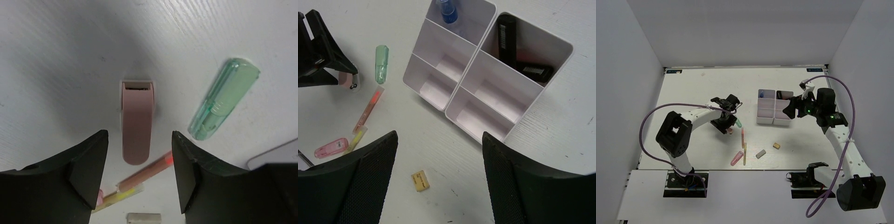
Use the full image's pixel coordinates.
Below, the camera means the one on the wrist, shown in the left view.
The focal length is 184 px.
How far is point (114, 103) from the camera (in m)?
0.162
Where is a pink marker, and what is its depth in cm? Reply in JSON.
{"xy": [136, 121], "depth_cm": 13.3}
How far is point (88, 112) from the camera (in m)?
0.166
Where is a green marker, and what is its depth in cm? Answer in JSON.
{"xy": [223, 99], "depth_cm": 15.5}
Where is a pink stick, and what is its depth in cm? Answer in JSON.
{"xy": [144, 172], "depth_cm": 21.9}
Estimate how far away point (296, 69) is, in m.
0.157
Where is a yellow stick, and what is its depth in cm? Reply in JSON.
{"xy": [119, 198], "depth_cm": 24.3}
